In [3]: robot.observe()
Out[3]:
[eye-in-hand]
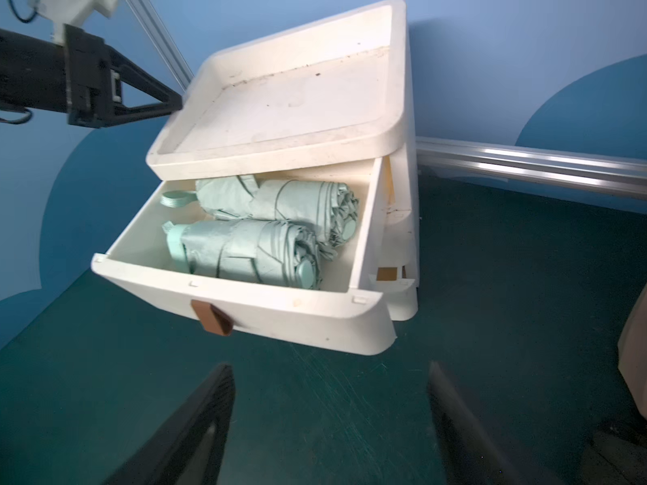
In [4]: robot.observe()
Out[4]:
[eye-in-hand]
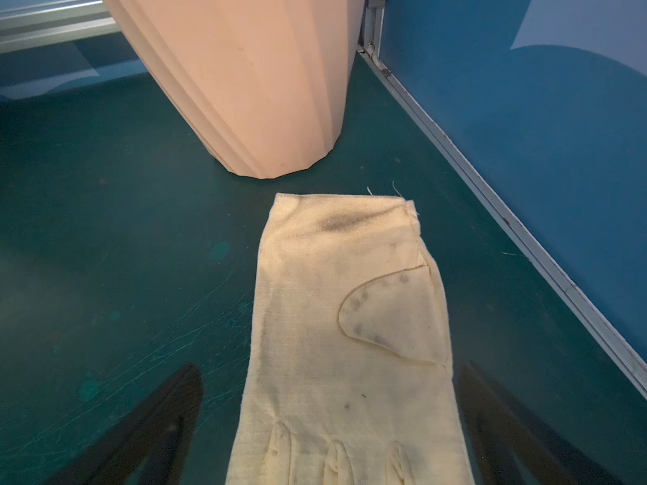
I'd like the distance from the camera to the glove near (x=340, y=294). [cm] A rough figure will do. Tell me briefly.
Roughly 21 cm.
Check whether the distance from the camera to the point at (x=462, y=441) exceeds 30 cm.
No.
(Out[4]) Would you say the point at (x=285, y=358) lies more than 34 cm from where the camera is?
No.
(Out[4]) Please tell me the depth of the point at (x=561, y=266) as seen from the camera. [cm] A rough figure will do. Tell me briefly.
Around 23 cm.
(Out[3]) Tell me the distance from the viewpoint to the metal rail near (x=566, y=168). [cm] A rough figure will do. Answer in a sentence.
Its depth is about 35 cm.
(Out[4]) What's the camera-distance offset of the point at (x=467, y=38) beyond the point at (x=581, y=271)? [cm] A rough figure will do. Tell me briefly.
4 cm behind.
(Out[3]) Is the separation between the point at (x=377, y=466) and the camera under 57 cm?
Yes.
